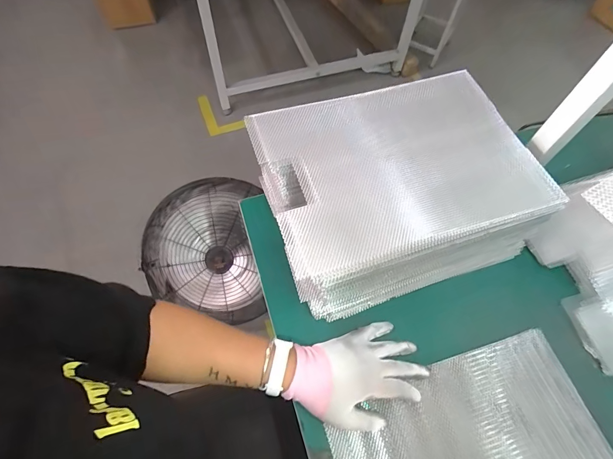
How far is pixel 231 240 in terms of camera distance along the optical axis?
1.008 m

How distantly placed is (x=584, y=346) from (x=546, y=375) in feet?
0.264

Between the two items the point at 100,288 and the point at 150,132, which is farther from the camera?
the point at 150,132

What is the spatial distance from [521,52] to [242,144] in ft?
4.829

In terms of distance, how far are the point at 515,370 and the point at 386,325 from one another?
177 mm

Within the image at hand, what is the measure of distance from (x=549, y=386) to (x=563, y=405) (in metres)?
0.025

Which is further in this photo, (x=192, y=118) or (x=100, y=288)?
(x=192, y=118)

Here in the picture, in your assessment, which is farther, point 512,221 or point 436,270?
point 436,270

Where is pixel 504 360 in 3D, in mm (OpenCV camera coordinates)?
(265, 176, 464)

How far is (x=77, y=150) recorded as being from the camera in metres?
1.882

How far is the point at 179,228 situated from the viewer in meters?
1.000

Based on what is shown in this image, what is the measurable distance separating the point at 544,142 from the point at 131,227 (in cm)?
188.5

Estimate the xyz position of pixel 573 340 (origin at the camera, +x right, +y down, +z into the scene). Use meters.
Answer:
(0.376, 0.157, 0.487)

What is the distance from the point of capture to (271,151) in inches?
20.54

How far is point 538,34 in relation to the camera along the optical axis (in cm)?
173.7

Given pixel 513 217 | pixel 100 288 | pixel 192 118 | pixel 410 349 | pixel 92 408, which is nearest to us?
pixel 92 408

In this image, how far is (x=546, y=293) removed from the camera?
0.516 m

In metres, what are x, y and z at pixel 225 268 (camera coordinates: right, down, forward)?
(-0.235, 0.113, 1.006)

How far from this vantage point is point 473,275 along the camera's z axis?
54.1 centimetres

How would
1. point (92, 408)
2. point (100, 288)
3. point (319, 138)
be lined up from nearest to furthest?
point (92, 408) < point (100, 288) < point (319, 138)

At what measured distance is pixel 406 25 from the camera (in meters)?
1.617

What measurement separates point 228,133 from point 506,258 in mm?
1435

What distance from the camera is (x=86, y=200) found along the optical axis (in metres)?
1.760
